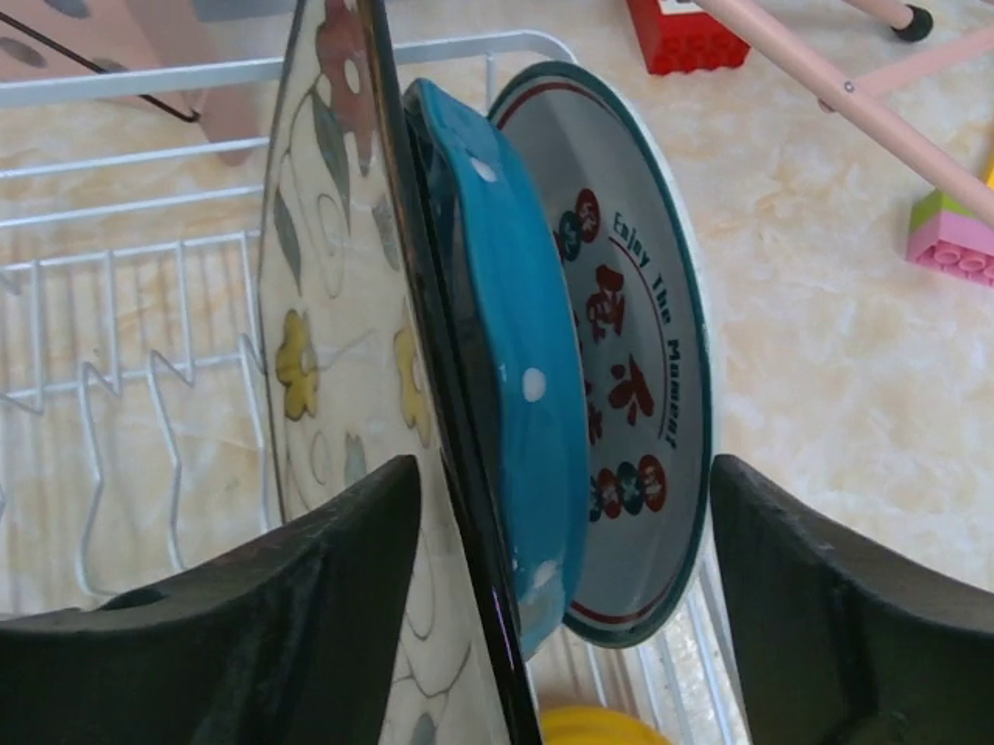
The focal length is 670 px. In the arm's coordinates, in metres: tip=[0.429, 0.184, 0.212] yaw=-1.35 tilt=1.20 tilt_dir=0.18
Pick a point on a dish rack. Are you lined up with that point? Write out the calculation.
Dish rack: at (97, 450)
Where the gripper would land if lowered straight down: (559, 482)
Error right in the image ≈ -0.202 m
Error up in the image ≈ 0.038 m
Image right, in the arm's axes = (cos(yaw), sin(yaw)) = (cos(-1.35), sin(-1.35)) = (0.219, -0.976)
Image up, in the arm's axes = (-sin(yaw), cos(yaw)) = (0.976, 0.219)
Move = error right · image right + error up · image up = -0.202 · (0.219, -0.976) + 0.038 · (0.976, 0.219) = (-0.007, 0.205) m
Goal = tip + move = (0.429, 0.184) + (-0.007, 0.205) = (0.422, 0.389) m
Distance to move = √((-0.007)² + 0.205²) = 0.205 m
Lined up (within 0.02 m)? 0.205 ≥ 0.02, so no
